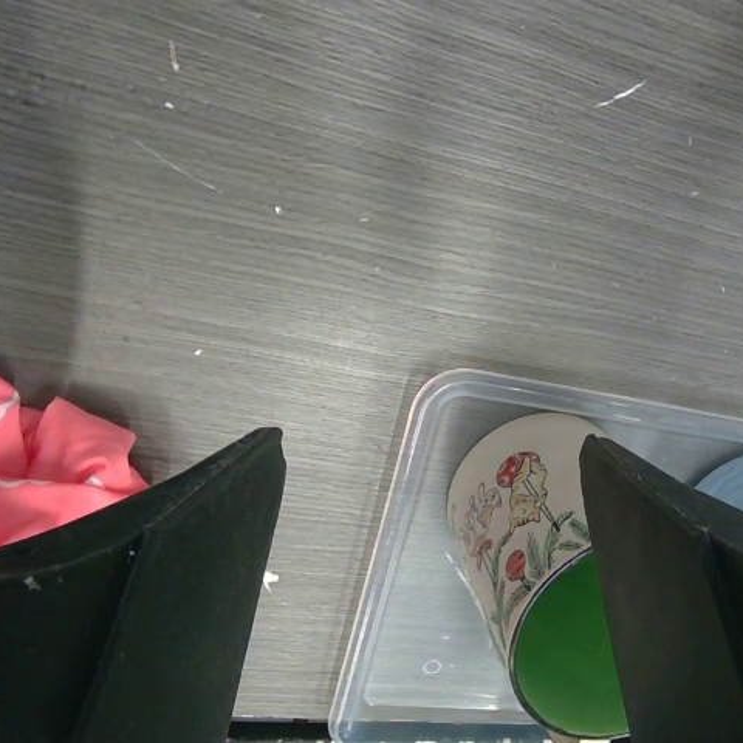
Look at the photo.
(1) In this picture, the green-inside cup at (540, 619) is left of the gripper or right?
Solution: Right
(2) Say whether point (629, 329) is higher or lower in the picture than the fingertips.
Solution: Higher
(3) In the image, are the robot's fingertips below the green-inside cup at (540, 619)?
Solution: No
